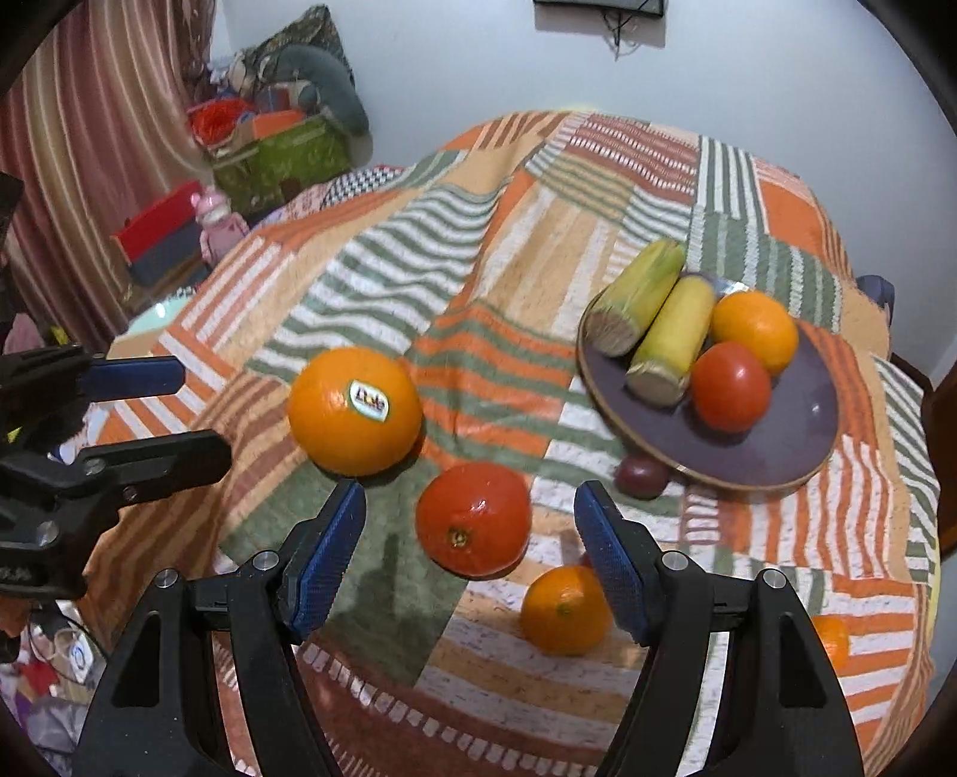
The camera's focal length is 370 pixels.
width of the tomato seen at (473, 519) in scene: 43 millimeters
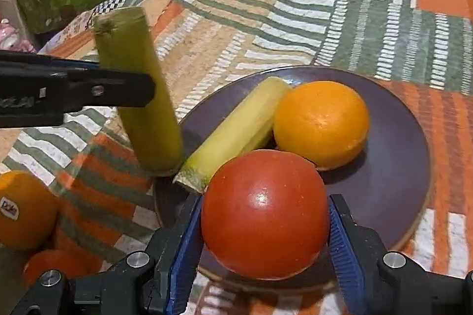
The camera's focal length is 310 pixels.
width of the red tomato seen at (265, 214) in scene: 45 millimeters
